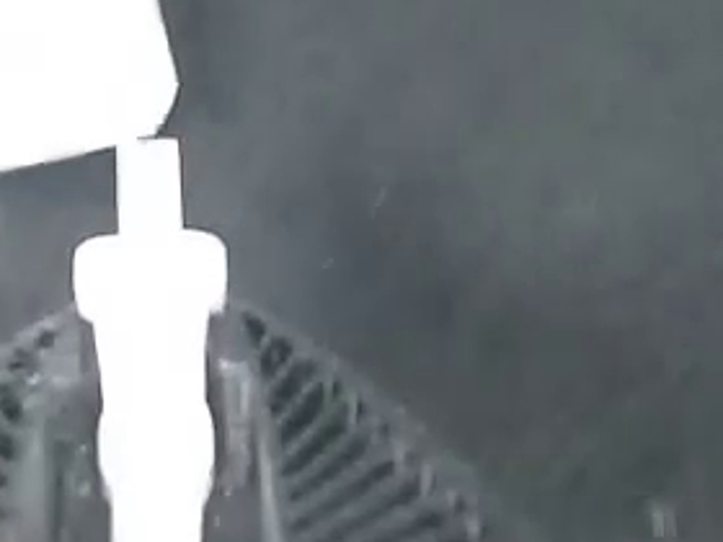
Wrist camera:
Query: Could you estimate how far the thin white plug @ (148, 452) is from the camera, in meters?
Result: 0.118 m
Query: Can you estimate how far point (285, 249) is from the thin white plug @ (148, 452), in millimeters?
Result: 58 mm
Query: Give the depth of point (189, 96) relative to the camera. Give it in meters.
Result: 0.164 m
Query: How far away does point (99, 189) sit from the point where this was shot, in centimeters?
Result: 16.5 cm
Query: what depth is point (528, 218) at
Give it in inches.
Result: 6.9 in
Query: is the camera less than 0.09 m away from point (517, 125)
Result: no
